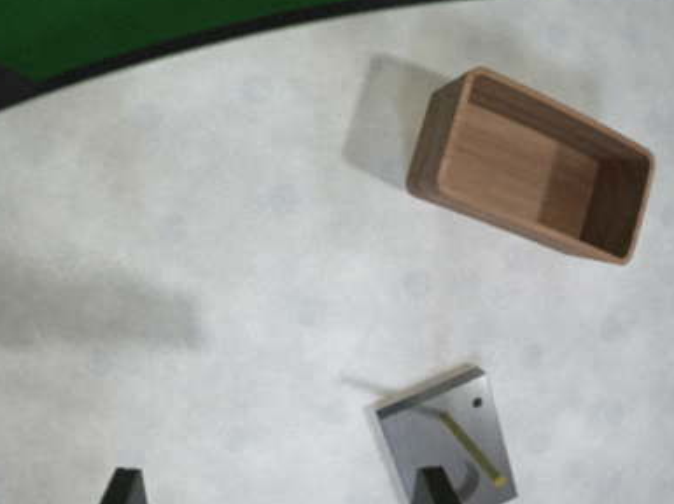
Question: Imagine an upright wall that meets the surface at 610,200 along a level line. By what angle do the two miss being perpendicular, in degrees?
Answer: 90 deg.

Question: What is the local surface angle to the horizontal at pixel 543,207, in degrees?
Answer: 0 deg.

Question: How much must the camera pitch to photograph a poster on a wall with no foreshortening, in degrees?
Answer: 80 deg.

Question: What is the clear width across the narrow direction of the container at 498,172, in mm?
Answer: 44 millimetres.

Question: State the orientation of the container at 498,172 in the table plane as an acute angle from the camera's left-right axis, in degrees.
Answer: 18 deg.

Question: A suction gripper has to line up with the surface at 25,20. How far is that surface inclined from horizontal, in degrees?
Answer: 90 deg.

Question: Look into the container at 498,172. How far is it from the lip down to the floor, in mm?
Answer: 40 millimetres.

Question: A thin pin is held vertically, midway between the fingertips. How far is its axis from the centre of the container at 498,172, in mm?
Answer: 140 millimetres.

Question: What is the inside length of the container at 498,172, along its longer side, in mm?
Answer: 86 millimetres.

